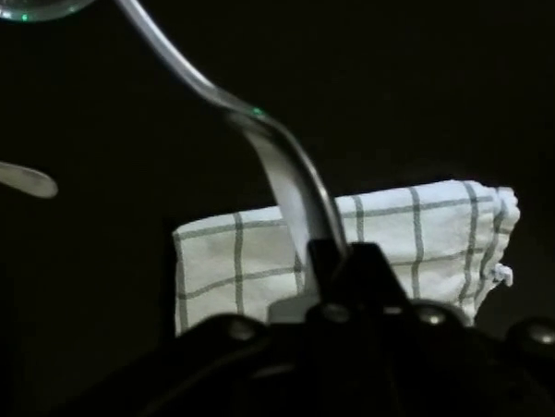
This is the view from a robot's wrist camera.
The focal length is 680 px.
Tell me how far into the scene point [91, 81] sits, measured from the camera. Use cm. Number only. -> 34.0
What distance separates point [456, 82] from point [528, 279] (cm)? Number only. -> 18.2
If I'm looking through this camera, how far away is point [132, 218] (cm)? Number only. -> 38.3
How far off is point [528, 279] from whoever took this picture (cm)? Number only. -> 52.7
